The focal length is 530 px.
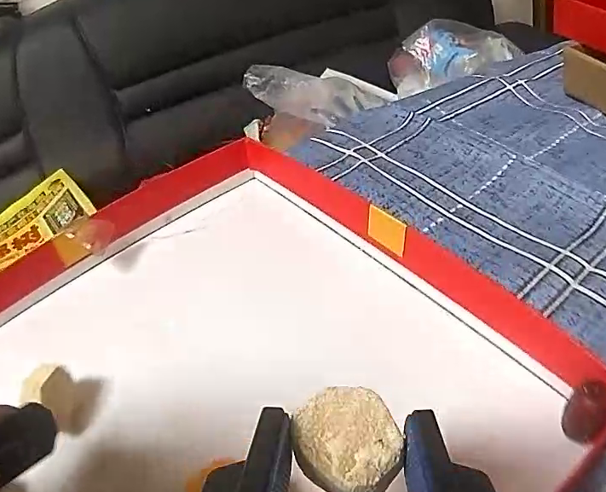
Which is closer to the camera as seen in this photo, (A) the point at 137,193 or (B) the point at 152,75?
(A) the point at 137,193

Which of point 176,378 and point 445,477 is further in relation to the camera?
point 176,378

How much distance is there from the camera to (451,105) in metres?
0.372

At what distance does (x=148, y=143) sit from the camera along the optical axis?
100.2 cm

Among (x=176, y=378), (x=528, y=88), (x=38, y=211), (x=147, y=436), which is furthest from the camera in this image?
(x=38, y=211)

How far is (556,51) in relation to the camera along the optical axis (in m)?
0.423

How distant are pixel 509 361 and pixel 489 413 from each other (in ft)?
0.085

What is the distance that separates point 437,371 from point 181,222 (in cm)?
17.8

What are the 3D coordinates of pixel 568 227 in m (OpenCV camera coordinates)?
(0.142, -0.013, 0.258)

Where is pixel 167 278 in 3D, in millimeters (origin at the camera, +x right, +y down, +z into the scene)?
(-72, 16, 272)

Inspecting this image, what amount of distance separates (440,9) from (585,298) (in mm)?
1029

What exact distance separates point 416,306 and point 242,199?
0.135 meters

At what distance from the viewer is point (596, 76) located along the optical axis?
0.332 meters

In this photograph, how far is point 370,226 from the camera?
0.831ft

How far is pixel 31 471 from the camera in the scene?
191 millimetres

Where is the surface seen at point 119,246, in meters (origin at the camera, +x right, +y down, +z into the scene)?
(-0.108, -0.001, 0.296)

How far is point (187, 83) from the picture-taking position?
1.011 metres

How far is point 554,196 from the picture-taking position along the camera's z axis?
277 mm

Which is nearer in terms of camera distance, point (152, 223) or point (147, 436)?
point (147, 436)

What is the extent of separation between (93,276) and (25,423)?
0.146 metres

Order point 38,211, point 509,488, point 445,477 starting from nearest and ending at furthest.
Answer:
1. point 445,477
2. point 509,488
3. point 38,211

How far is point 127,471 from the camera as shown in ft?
0.612

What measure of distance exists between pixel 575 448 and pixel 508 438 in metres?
0.027
